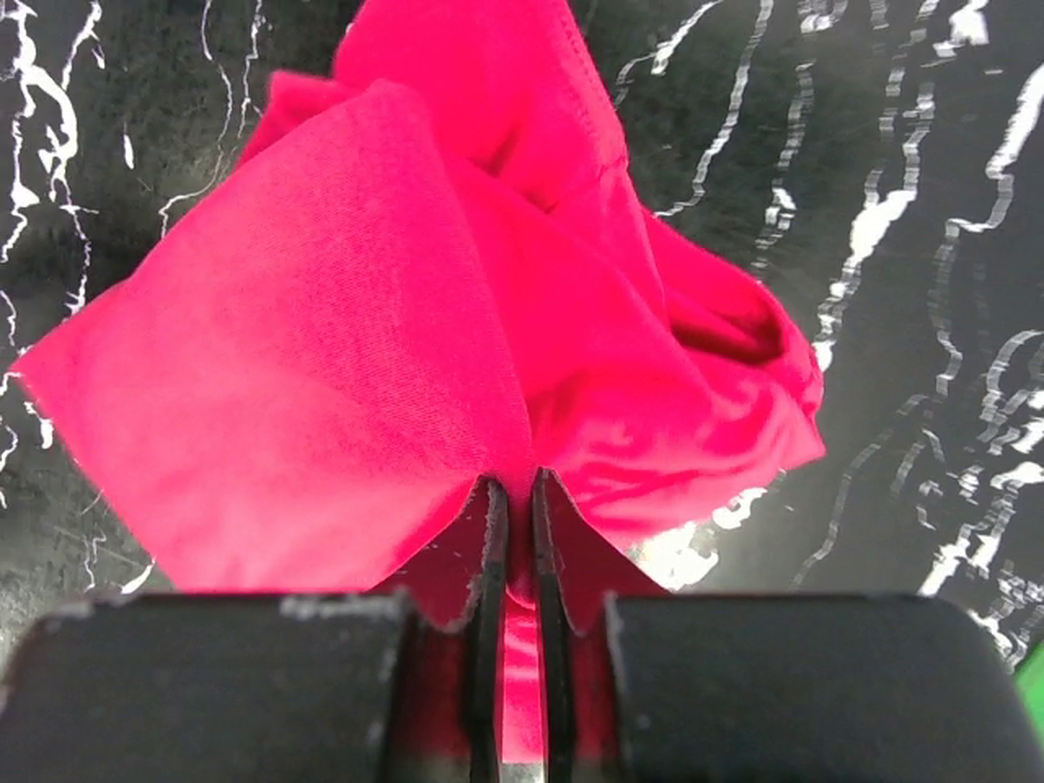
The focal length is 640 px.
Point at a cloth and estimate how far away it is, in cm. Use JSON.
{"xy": [410, 312], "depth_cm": 14.6}
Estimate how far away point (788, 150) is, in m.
0.227
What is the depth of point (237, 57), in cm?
20.6
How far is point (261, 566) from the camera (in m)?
0.193
